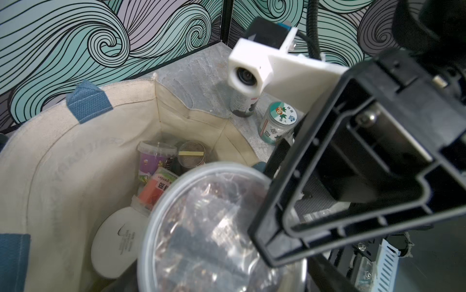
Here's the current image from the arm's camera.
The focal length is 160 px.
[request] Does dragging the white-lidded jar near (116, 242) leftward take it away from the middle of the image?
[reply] Yes.
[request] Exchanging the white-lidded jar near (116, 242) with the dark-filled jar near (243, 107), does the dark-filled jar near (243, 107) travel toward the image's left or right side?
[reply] Left.
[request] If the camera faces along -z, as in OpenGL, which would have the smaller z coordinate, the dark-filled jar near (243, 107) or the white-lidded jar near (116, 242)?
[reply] The dark-filled jar.
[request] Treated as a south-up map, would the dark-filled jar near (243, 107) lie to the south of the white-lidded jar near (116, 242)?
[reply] Yes.
